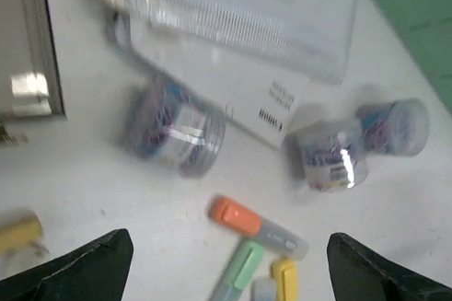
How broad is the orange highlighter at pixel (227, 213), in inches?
0.9 inches
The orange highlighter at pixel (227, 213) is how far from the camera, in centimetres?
31.1 centimetres
